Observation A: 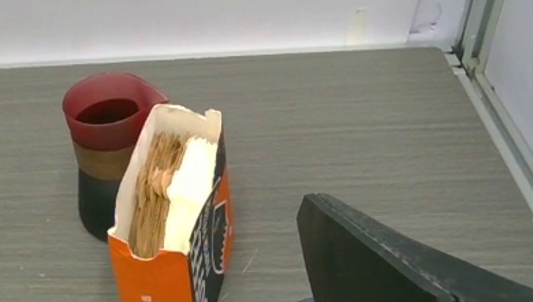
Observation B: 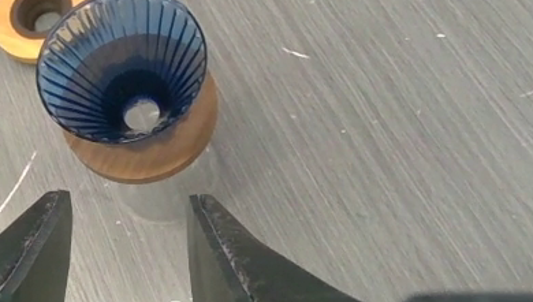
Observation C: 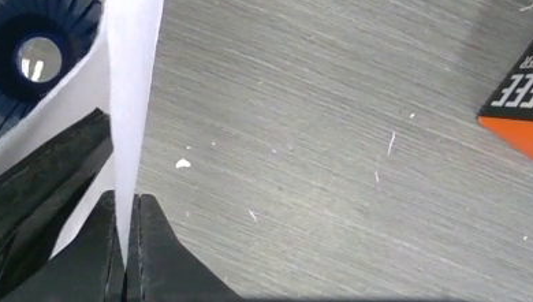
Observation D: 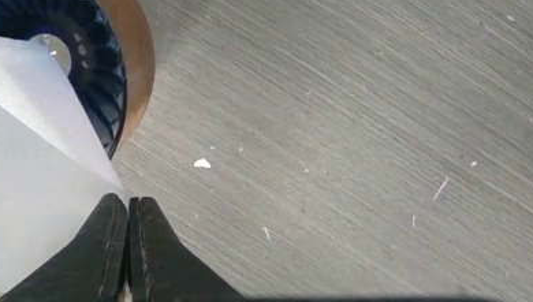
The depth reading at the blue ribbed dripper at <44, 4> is 0.19 m.
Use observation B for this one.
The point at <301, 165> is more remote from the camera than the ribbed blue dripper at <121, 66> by 0.14 m.
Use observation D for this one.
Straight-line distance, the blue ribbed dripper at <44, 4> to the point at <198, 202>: 0.23 m.
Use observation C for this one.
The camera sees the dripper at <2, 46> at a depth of 0.28 m.
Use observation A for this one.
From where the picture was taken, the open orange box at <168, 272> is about 0.36 m away.
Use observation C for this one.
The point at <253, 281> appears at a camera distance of 0.46 m.
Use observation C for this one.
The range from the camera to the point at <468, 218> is 0.48 m.
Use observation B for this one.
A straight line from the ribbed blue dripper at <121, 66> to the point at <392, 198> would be 0.25 m long.
